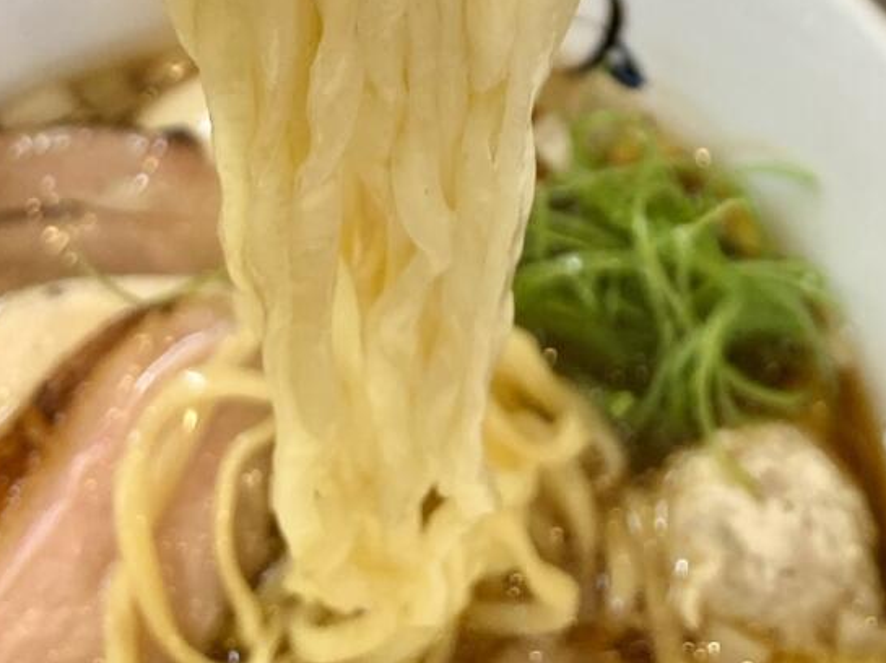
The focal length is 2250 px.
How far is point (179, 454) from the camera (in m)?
0.357
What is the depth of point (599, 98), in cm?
39.9
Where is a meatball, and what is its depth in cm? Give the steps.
Location: (771, 545)
Endpoints: (685, 450), (867, 652)
Size in pixels = √((867 − 685)² + (652 − 450)²) = 272 px
True size ≈ 4.2 cm
Depth = focal length × true size ÷ size in pixels = 2250 × 4.2 ÷ 272 = 34.7 cm
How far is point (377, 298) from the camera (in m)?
0.317
